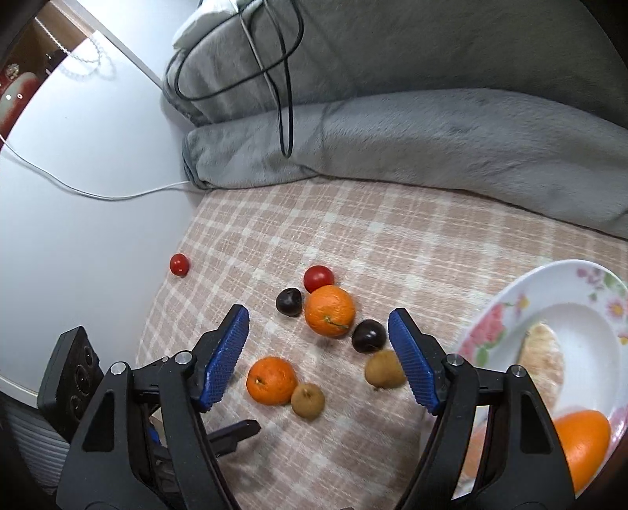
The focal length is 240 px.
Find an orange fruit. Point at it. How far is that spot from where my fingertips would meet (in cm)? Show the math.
Where the fingertips would meet: at (318, 314), depth ≈ 12.9 cm
Orange fruit: at (330, 308), depth ≈ 16.0 cm
Forward = object depth - fingertip depth = 16.0 - 12.9 = 3.1 cm
Right of the fingertips ≈ 0.9 cm
Down from the fingertips ≈ 0.5 cm
Total distance = √(forward² + right² + down²) = √(3.1² + 0.9² + 0.5²) = 3.3 cm
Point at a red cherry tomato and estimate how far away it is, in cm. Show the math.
Position in the image: (317, 277)
Opposite edges: (303, 282), (331, 272)
Size in the image = √((331 - 303)² + (282 - 272)²) = 30 px
Real size ≈ 2.4 cm
Distance from the camera = focal length × real size / size in the image = 240 × 2.4 / 30 = 19.2 cm
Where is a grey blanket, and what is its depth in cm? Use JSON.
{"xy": [485, 128], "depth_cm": 12.6}
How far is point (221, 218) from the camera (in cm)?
33.2
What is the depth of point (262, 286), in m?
0.24
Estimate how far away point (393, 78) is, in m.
0.17
